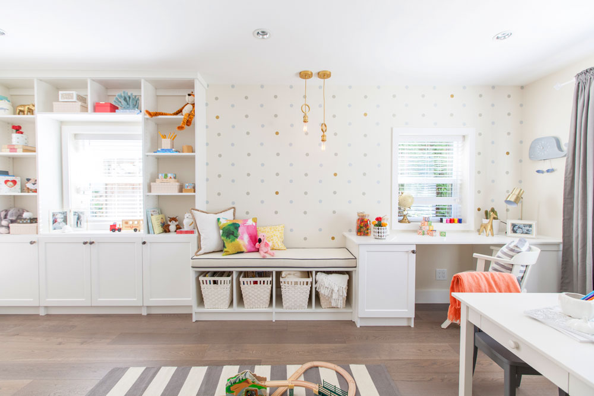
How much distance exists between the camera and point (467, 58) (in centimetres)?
243

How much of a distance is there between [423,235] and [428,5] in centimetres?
204

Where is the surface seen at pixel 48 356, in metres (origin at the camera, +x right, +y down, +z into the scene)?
(-1.91, 1.22, 2.08)

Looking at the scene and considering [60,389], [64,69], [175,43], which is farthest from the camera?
[64,69]

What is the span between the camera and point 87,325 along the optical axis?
2.56 meters

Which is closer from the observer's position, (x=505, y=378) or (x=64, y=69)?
(x=505, y=378)

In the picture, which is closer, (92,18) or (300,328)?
(92,18)

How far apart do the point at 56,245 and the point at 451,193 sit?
4306mm

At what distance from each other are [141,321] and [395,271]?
248cm

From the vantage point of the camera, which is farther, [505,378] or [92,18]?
[92,18]

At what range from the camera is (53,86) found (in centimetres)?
292

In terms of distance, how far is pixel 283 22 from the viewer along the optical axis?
1.92 m

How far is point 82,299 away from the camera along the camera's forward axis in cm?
274

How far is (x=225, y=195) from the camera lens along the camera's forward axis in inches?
121

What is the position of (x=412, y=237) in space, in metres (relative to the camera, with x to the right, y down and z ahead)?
(1.18, 0.40, 2.77)

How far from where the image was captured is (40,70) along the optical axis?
2.69 m

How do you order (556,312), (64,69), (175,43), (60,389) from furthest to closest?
(64,69), (175,43), (60,389), (556,312)

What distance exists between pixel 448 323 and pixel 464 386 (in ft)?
4.16

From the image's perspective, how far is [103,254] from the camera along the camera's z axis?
274 centimetres

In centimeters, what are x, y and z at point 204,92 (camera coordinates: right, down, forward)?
(-102, -117, 300)

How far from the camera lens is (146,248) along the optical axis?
274 centimetres

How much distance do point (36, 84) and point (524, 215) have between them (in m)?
5.32

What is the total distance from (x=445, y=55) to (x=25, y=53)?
12.1 feet
